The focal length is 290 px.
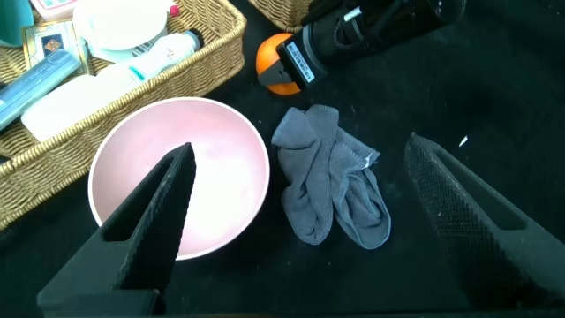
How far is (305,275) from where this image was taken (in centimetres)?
27.7

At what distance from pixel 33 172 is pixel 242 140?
7.44 inches

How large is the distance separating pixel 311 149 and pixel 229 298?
160 millimetres

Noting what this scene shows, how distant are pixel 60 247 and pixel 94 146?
0.332 feet

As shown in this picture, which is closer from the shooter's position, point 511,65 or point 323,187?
point 323,187

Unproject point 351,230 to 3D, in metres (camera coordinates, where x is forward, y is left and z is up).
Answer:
(0.274, -0.072, -0.069)

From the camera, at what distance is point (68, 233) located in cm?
27.5

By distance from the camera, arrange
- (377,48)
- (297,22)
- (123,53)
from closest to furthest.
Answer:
(377,48), (123,53), (297,22)

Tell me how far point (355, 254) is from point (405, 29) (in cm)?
21.1

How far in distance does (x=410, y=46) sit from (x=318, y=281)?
0.36 m

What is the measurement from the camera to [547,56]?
1.450 feet

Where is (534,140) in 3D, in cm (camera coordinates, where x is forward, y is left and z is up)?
(37.2, -33.9, 2.2)

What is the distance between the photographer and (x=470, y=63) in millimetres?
424

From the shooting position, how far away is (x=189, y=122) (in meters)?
0.29

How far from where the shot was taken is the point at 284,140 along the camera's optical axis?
11.78 inches

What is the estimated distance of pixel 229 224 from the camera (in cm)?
27.6

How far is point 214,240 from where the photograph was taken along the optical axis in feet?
0.86

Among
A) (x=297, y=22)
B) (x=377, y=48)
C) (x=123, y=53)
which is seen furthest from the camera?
(x=297, y=22)

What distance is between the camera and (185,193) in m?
0.10

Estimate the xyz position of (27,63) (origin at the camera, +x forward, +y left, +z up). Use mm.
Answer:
(321, 283, 108)

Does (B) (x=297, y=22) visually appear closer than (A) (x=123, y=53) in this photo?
No

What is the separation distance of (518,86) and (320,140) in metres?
0.34

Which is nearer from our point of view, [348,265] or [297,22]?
[348,265]
